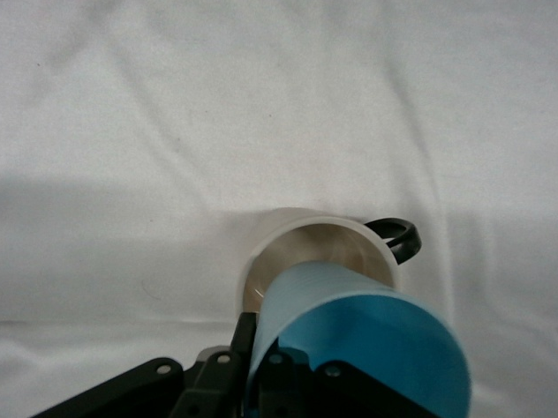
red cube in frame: no
range to the spot at pixel column 403, row 79: 26.8 cm
depth to the spot at pixel column 98, row 145: 24.7 cm
